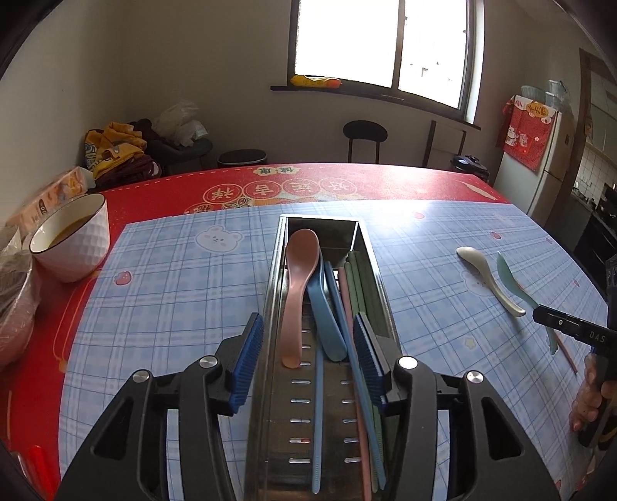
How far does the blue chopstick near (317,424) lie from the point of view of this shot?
Roughly 136 mm
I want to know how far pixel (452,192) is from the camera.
Roughly 492 mm
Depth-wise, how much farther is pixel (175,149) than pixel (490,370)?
Roughly 595 mm
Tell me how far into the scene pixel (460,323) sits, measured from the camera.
Roughly 206 mm
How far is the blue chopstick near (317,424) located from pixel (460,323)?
Roughly 176 mm
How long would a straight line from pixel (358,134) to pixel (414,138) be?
Roughly 453 mm
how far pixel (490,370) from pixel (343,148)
Roughly 1289 mm
